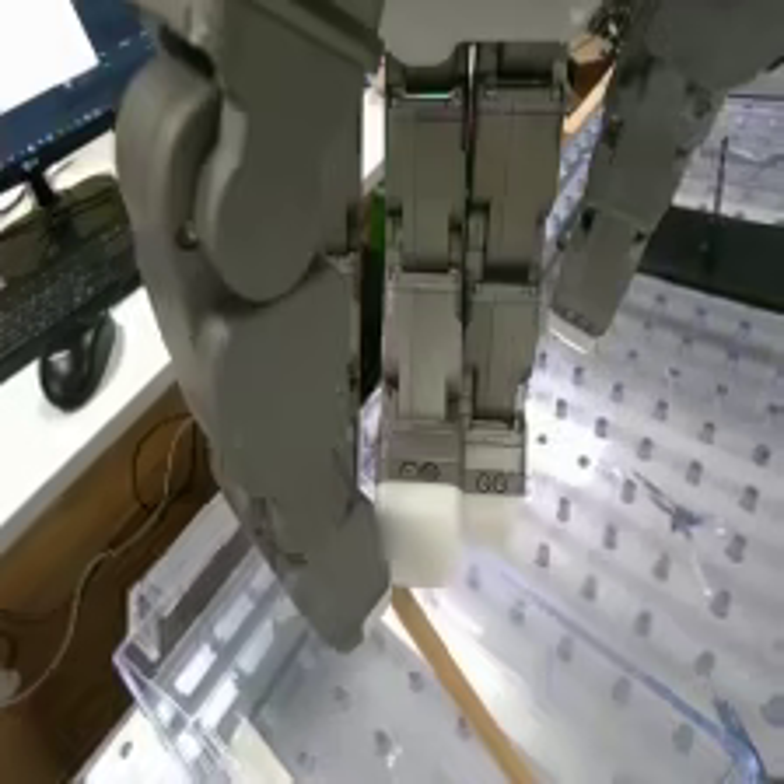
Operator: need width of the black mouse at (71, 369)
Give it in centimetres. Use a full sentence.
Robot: For the black mouse at (71, 369), the width is 6.0 cm.
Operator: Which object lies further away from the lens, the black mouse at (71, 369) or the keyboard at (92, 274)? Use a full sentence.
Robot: When the black mouse at (71, 369) and the keyboard at (92, 274) are compared by camera distance, the farther is the keyboard.
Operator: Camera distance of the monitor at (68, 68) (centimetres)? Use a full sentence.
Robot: Measured from the camera, the monitor at (68, 68) is 68.3 cm away.
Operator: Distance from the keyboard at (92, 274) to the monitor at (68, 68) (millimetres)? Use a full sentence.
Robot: The distance separating the monitor at (68, 68) and the keyboard at (92, 274) is roughly 256 mm.
